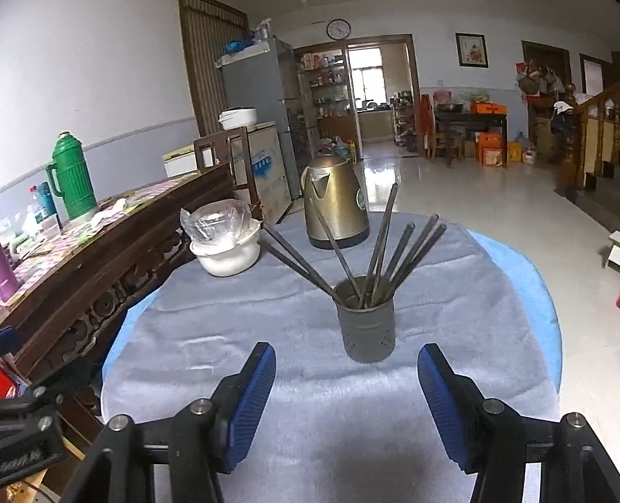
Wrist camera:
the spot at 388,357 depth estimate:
384 mm
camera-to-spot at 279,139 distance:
2814 mm
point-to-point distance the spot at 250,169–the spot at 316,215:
1153 mm
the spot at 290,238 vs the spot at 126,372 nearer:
the spot at 126,372
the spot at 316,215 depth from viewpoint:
685 mm
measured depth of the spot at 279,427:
318 mm
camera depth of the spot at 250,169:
1701 mm
